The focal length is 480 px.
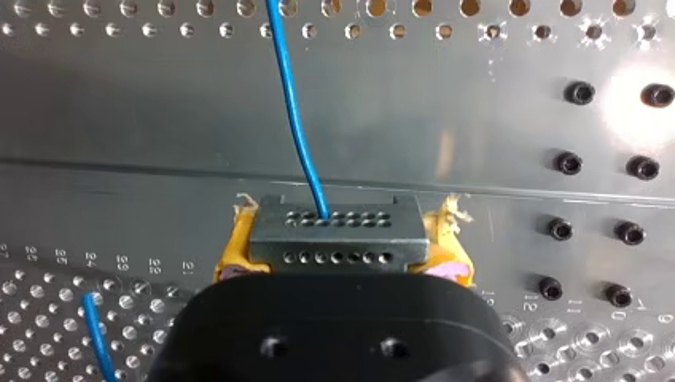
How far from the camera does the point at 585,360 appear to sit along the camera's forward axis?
0.770 feet

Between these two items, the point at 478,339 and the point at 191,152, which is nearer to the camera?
the point at 478,339

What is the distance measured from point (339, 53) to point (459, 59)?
0.175ft

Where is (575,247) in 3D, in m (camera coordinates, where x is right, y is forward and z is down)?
(0.111, 0.221, 0.023)

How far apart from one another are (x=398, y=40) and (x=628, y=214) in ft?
0.42

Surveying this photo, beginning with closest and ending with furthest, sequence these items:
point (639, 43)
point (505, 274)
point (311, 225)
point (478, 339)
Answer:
point (478, 339) < point (311, 225) < point (639, 43) < point (505, 274)

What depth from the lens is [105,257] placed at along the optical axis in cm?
27.4

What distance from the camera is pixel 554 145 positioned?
0.693ft

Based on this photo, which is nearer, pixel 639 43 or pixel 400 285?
pixel 400 285

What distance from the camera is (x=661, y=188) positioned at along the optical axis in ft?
0.68

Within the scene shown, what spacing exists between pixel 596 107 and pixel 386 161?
0.09 m

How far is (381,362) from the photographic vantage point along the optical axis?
0.231 feet

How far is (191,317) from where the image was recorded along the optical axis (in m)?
0.08

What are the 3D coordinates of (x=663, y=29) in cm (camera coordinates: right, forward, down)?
(13.2, 19.2, -6.8)

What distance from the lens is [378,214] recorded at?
12.3 centimetres

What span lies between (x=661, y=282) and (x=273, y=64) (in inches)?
8.09

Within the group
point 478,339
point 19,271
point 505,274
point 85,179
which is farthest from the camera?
point 19,271

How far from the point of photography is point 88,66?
9.62 inches

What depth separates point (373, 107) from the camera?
222 mm

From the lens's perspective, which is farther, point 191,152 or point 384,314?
point 191,152

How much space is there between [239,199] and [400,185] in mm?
84

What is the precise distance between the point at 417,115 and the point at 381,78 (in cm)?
2.4

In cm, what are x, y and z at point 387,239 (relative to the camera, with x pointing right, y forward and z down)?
(1.2, 11.3, 1.0)
